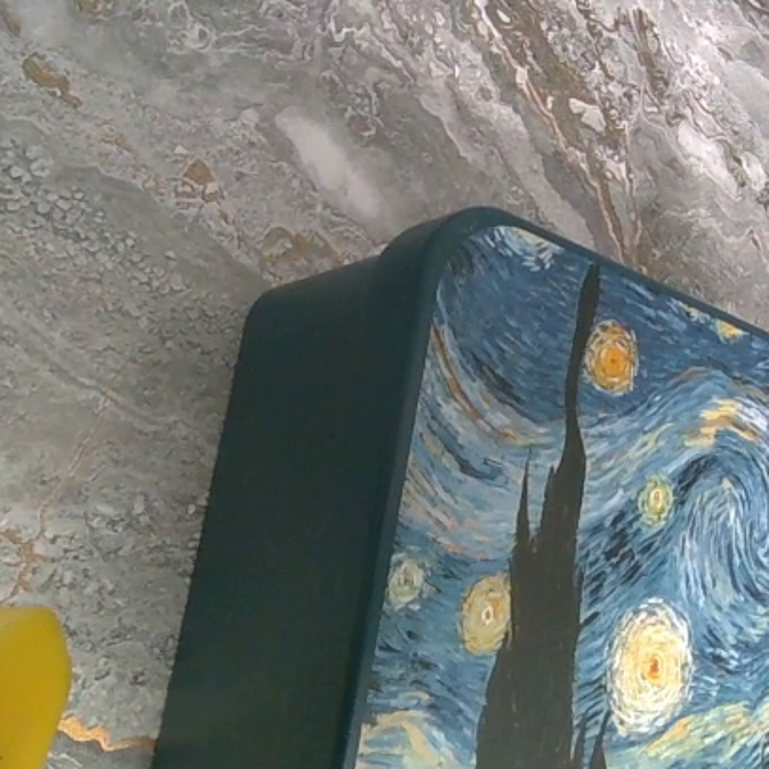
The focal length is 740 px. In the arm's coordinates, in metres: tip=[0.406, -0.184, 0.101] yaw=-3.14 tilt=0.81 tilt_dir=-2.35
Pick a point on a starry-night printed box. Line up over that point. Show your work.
Starry-night printed box: at (541, 512)
Spot straight below the gripper: (394, 635)
Offset right in the image ≈ 0.026 m
Offset up in the image ≈ 0.015 m
Image right, in the arm's axes = (cos(yaw), sin(yaw)) = (cos(-3.14), sin(-3.14)) = (-1.000, -0.002)
Image up, in the arm's axes = (-sin(yaw), cos(yaw)) = (0.002, -1.000)
Move = offset right × image right + offset up × image up = 0.026 × (-1.000, -0.002) + 0.015 × (0.002, -1.000) = (-0.026, -0.015) m
New position = tip + move = (0.406, -0.184) + (-0.026, -0.015) = (0.380, -0.199) m
Distance to move = √((-0.026)² + (-0.015)²) = 0.030 m
Lined up already (within 0.02 m)? 0.030 ≥ 0.02, so no
